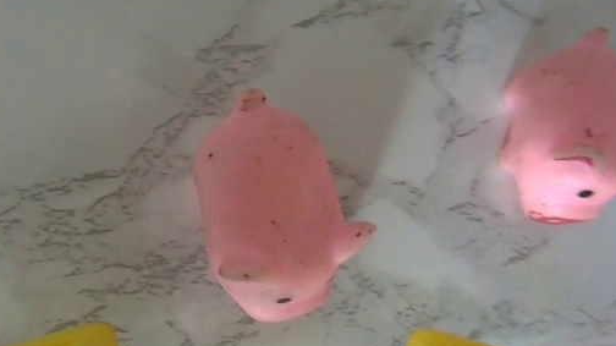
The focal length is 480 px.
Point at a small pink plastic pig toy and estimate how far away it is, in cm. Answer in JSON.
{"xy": [280, 239], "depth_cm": 9.4}
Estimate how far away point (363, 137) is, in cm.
12.7
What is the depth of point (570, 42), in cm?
14.7
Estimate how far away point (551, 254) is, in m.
0.141
